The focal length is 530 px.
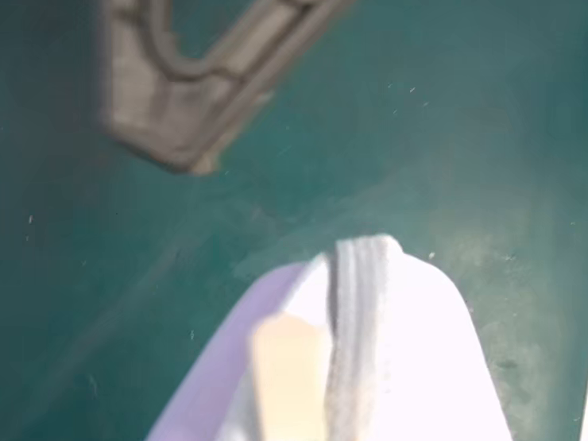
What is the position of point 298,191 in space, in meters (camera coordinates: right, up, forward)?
(0.003, 0.012, 0.292)

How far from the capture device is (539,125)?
1.047ft

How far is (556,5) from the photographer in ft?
1.128

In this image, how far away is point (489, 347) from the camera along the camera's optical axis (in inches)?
10.97

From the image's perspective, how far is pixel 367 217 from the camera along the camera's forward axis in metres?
0.291

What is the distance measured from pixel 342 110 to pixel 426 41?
0.220ft

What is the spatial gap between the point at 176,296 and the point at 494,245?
17.5cm

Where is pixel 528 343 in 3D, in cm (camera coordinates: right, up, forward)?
(13.0, -6.5, 28.2)

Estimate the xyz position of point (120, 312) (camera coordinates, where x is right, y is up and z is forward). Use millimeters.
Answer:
(-85, -44, 264)

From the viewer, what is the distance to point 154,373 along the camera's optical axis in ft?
0.843

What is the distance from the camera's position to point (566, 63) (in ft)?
1.093

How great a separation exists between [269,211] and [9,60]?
15.1 cm

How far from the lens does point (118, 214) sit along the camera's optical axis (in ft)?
0.912

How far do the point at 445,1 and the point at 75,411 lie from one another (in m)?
0.295

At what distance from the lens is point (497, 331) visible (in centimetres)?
28.1

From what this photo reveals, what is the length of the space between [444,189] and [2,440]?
25.3cm

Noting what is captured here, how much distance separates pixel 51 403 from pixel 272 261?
124mm

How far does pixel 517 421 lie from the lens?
0.270 metres
